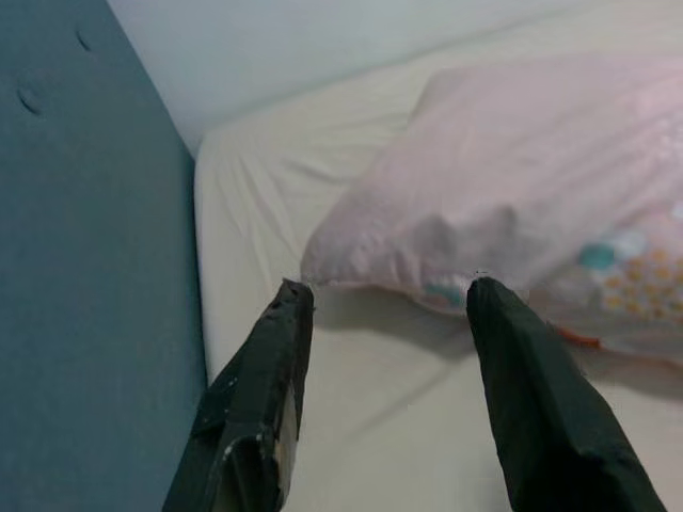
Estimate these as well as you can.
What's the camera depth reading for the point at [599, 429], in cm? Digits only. 6.3
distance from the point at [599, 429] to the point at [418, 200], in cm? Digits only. 30.4
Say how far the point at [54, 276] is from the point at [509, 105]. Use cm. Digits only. 39.9
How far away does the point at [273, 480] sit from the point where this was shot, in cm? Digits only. 6.5
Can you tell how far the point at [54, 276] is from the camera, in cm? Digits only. 30.5
